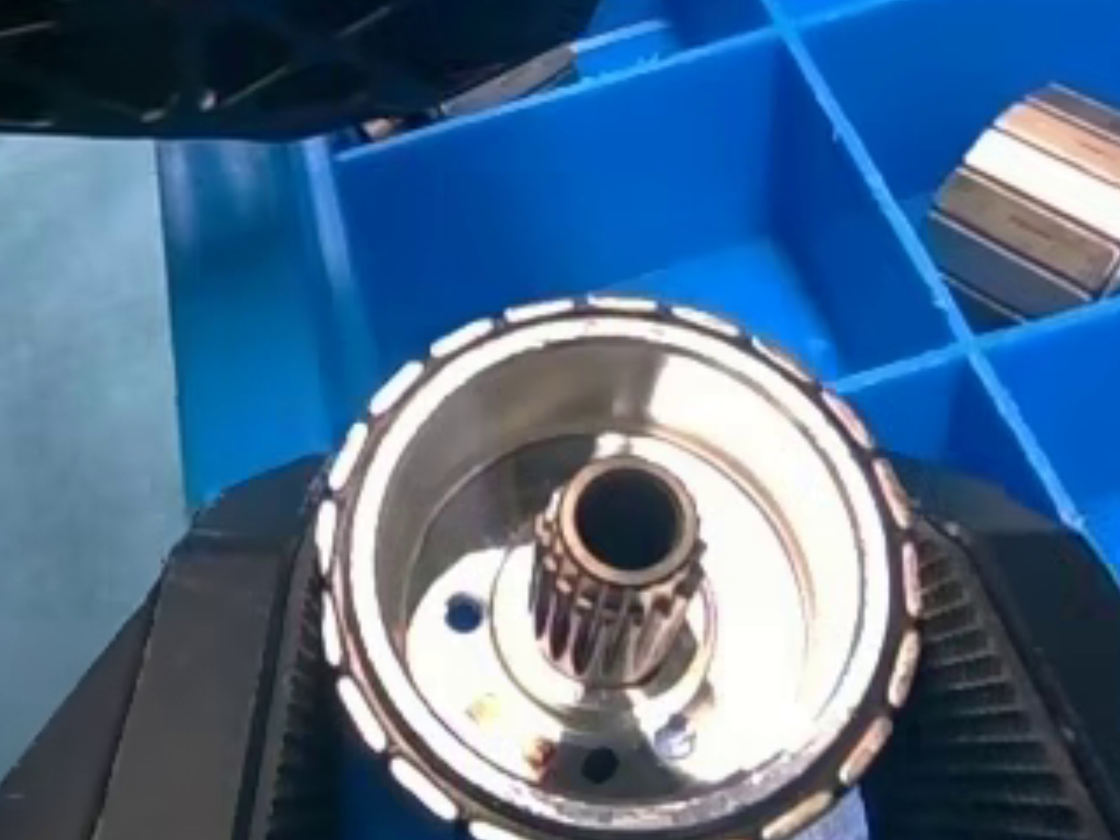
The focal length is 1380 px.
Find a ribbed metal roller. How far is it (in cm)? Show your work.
Pixel: (722, 554)
Edges: (354, 424), (873, 755)
Apparent size = √((873 − 354)² + (755 − 424)²) = 616 px
Physical size ≈ 3.5 cm
Depth = focal length × physical size ÷ apparent size = 1380 × 3.5 ÷ 616 = 7.8 cm
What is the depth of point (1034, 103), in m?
0.163
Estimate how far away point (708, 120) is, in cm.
16.6
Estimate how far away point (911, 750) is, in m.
0.083
